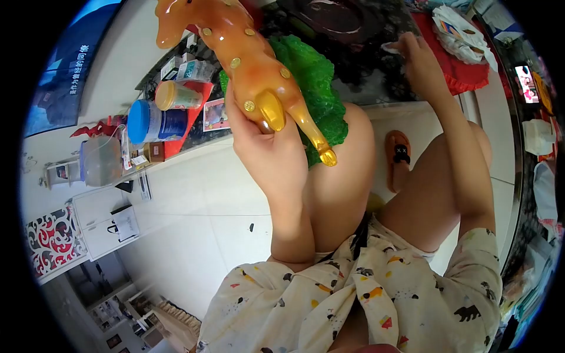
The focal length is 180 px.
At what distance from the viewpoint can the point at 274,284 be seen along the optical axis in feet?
0.85

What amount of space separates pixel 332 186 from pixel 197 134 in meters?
0.42

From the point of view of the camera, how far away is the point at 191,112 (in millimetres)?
462

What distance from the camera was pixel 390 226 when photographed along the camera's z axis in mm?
405

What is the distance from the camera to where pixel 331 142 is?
0.807ft

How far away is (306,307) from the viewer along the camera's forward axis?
0.679ft

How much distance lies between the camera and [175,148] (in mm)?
515

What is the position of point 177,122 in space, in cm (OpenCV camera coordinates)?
(-35.3, -18.4, 43.6)

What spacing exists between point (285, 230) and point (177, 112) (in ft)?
1.55

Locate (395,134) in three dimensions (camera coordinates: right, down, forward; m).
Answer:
(0.409, -0.204, 0.642)

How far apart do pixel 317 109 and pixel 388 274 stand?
270 millimetres

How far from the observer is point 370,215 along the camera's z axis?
19.45 inches

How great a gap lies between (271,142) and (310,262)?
0.983 feet

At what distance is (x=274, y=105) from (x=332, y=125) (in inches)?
5.05

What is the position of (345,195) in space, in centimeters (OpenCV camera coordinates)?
(8.5, 1.9, 30.5)

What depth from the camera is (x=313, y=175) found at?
297 mm

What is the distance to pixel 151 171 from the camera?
119.8 centimetres
